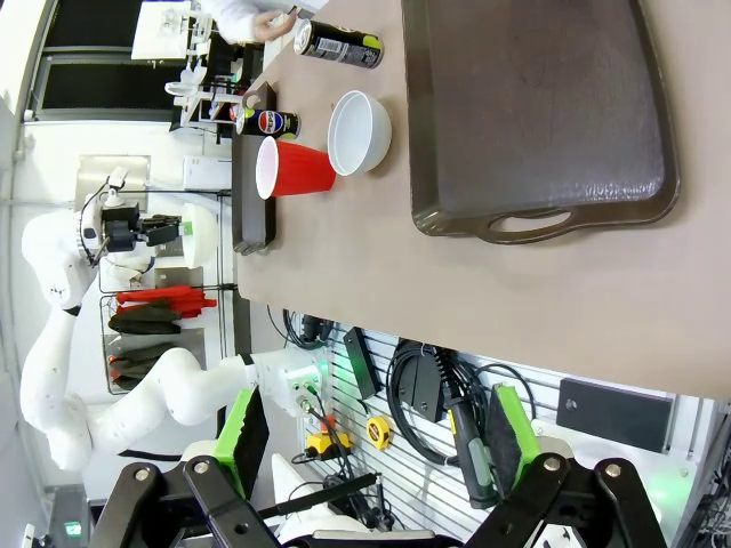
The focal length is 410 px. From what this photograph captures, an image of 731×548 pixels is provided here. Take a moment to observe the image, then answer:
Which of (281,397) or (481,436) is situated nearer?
(481,436)

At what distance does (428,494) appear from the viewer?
71.8 cm

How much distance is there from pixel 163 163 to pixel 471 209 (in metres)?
4.676

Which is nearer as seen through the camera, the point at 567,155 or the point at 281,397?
the point at 567,155

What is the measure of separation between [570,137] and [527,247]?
108 mm

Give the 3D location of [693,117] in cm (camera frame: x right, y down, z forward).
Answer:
(23.0, -11.8, 21.4)

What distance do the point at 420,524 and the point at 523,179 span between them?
70.2cm

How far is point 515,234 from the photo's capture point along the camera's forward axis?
33.1 centimetres

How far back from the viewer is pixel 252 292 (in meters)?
1.045

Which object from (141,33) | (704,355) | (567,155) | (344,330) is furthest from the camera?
(141,33)

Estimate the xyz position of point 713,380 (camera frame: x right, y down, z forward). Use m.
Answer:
(0.243, 0.070, 0.217)

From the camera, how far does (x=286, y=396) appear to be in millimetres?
1002

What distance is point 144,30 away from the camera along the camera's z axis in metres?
2.549

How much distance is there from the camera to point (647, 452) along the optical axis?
14.53 inches

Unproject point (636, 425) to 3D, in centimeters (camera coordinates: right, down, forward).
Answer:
(29.9, 16.1, 38.1)

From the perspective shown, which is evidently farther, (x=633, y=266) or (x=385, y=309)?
(x=385, y=309)

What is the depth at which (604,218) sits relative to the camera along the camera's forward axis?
0.899 feet

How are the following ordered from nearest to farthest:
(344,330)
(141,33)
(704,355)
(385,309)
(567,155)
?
(704,355) < (567,155) < (385,309) < (344,330) < (141,33)

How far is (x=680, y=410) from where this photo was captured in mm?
344

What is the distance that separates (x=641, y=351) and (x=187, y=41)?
3.747m

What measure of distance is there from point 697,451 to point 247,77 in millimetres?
4014

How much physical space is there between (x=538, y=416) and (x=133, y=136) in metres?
4.953

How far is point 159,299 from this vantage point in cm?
392.2
